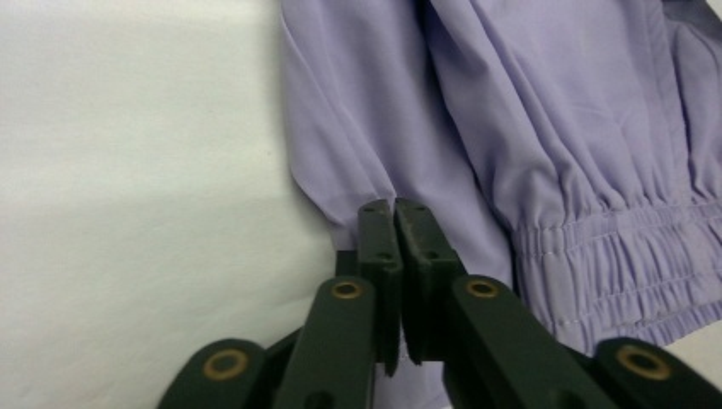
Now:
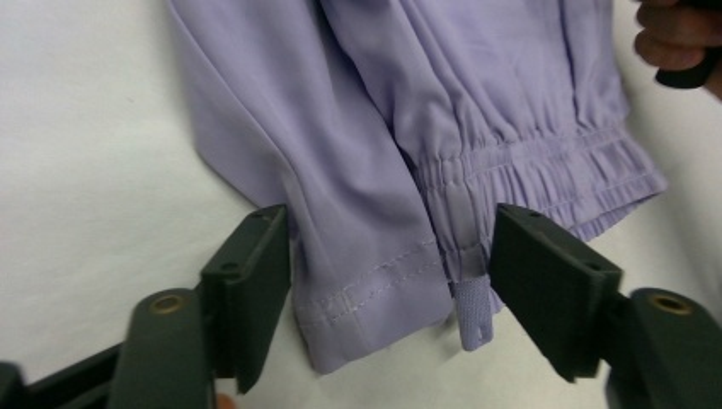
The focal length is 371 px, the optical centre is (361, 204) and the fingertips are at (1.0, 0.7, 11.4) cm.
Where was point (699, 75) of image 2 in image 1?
out of view
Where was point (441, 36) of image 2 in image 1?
[548, 101]
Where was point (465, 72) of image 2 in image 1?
[571, 135]
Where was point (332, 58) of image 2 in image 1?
[433, 117]
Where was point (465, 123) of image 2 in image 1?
[571, 193]
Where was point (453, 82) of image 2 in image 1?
[560, 151]
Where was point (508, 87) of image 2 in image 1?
[615, 151]
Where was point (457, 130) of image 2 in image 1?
[560, 199]
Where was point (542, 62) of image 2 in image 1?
[651, 124]
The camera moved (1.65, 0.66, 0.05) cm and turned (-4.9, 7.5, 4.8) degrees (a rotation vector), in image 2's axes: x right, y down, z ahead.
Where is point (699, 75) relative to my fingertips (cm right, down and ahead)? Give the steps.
Same point in image 1: out of view, so can't triangulate
Estimated depth: about 20.2 cm
Right of the camera: about 18.6 cm
Down from the camera: about -7.1 cm
Offset = (right, down, depth) - fingertips = (18.6, -7.1, 20.2) - (1.0, 0.7, 11.4) = (17.6, -7.8, 8.8) cm
Between the fingers? no
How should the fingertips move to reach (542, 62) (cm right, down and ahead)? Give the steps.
Same point in image 1: (651, 124)
Lens distortion: small
With the camera's turn undone = (651, 124) rotated by (4.9, -7.5, -4.8) degrees = (577, 78)
Shift in x = 577 - 542 = 35 px
Pixels from centre = 577 - 361 = 216 px
Depth = (focal length * move right - pixels from centre * move ahead) / shift = (371 * 1.65 - 216 * 0.05) / 35 = (612.15 - 10.8) / 35 = 601.35 / 35 = 17.2 cm
Right of the camera: about 8.5 cm
Down from the camera: about -6.7 cm
Offset = (right, down, depth) - fingertips = (8.5, -6.7, 17.2) - (1.0, 0.7, 11.4) = (7.5, -7.4, 5.8) cm
Between the fingers? no
